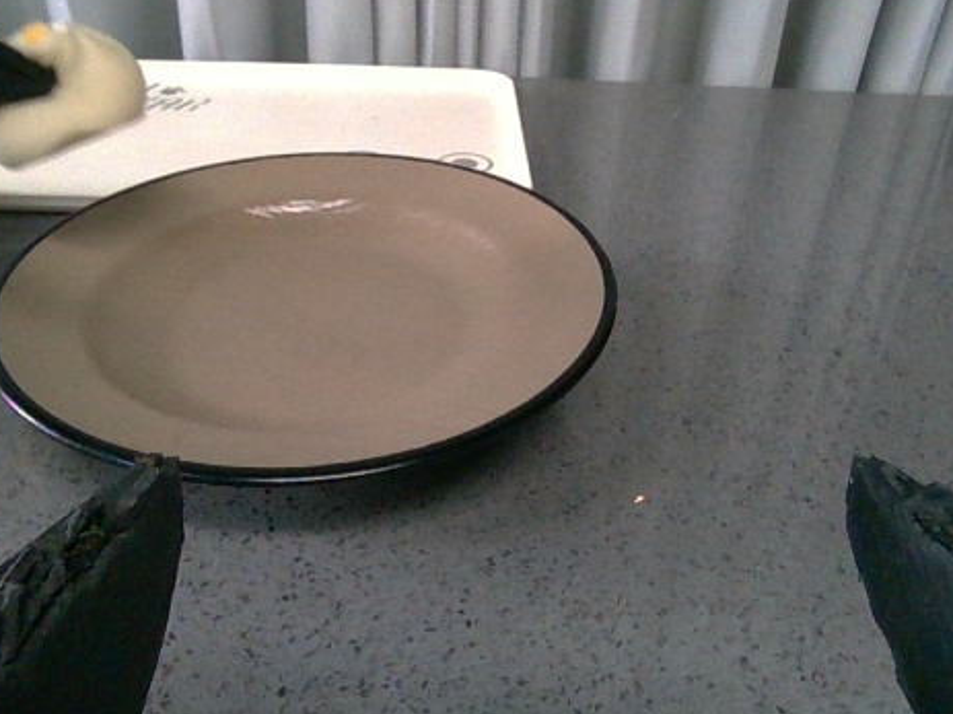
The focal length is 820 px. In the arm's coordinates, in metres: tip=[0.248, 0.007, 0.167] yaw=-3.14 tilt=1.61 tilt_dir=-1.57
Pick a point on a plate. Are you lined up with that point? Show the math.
Plate: at (309, 309)
Spot straight below the gripper: below the image
Offset right in the image: about -0.063 m
Offset up in the image: about 0.229 m
Image right, in the arm's axes = (cos(yaw), sin(yaw)) = (cos(-3.14), sin(-3.14)) = (-1.000, -0.002)
Image up, in the arm's axes = (-sin(yaw), cos(yaw)) = (0.002, -1.000)
Move = offset right * image right + offset up * image up = -0.063 * (-1.000, -0.002) + 0.229 * (0.002, -1.000) = (0.063, -0.229) m
Goal = tip + move = (0.248, 0.007) + (0.063, -0.229) = (0.311, -0.222) m
Distance to move = sqrt(0.063^2 + (-0.229)^2) = 0.238 m
Lined up (within 0.02 m)? 0.238 >= 0.02, so no
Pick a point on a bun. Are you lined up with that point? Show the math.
Bun: at (62, 91)
Spot straight below the gripper: below the image
Offset right in the image: about -0.138 m
Offset up in the image: about 0.206 m
Image right, in the arm's axes = (cos(yaw), sin(yaw)) = (cos(-3.14), sin(-3.14)) = (-1.000, -0.002)
Image up, in the arm's axes = (-sin(yaw), cos(yaw)) = (0.002, -1.000)
Move = offset right * image right + offset up * image up = -0.138 * (-1.000, -0.002) + 0.206 * (0.002, -1.000) = (0.138, -0.206) m
Goal = tip + move = (0.248, 0.007) + (0.138, -0.206) = (0.386, -0.199) m
Distance to move = sqrt(0.138^2 + (-0.206)^2) = 0.248 m
Lined up (within 0.02 m)? 0.248 >= 0.02, so no
